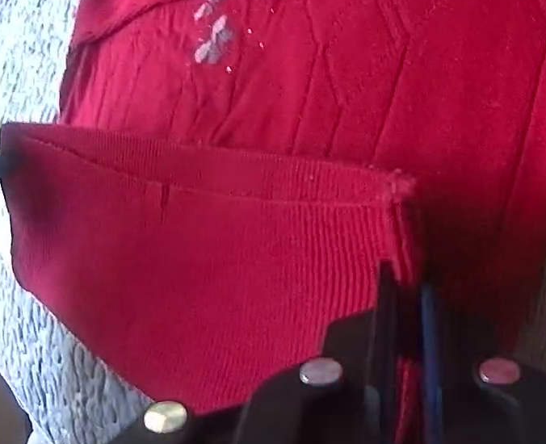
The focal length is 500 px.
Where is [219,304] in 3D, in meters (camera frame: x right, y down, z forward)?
(-0.024, 0.035, 0.211)

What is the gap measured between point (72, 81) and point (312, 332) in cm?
36.7

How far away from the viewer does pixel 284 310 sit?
18.4 centimetres

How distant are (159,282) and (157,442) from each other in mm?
172

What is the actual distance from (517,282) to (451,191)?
0.130 ft

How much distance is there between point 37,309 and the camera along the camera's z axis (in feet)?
1.490

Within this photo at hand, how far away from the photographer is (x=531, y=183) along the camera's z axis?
140 mm

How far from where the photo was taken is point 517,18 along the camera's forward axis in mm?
151

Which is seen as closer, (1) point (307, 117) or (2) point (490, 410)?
(2) point (490, 410)

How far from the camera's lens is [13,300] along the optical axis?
50.7 centimetres

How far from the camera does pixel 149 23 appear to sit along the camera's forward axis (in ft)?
1.143

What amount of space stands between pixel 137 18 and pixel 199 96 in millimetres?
130

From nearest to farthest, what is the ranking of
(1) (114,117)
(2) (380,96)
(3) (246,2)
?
(2) (380,96) → (3) (246,2) → (1) (114,117)

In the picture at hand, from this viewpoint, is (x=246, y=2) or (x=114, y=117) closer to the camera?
(x=246, y=2)

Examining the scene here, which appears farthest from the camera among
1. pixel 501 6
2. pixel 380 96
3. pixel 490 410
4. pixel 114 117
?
pixel 114 117

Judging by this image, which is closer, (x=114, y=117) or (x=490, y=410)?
(x=490, y=410)

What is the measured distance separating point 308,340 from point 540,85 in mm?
119

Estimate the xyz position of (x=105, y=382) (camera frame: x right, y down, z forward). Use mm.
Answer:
(-132, 121, 351)

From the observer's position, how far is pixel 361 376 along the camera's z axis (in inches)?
3.39

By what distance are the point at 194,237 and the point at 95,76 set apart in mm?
254

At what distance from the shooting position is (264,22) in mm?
259

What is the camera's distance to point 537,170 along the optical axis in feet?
0.454

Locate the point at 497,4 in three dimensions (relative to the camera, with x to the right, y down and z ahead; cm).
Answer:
(8.1, -8.1, 15.8)
